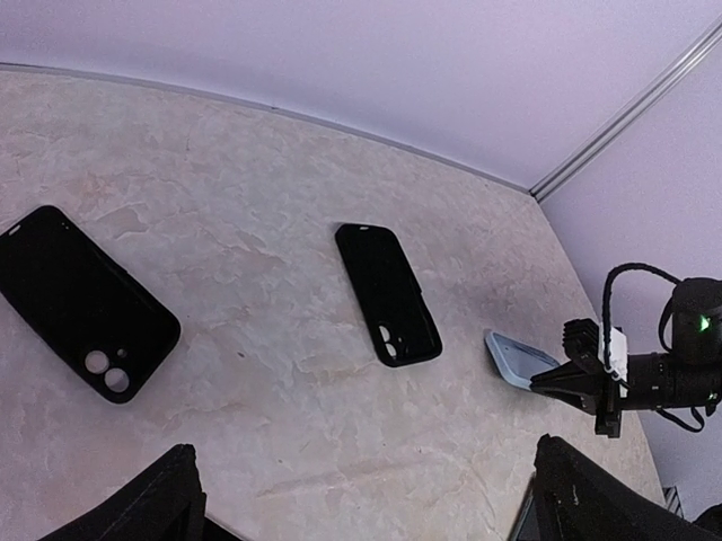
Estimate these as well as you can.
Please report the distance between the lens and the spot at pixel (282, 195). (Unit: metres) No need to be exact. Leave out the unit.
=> 0.39
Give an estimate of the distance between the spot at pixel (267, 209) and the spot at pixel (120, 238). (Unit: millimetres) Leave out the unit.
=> 144
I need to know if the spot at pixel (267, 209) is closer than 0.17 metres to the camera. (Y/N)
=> N.
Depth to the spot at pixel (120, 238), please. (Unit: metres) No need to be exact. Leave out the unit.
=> 0.27
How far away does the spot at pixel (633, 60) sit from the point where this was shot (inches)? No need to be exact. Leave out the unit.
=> 22
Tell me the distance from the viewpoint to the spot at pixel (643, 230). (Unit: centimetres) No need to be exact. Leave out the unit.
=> 68
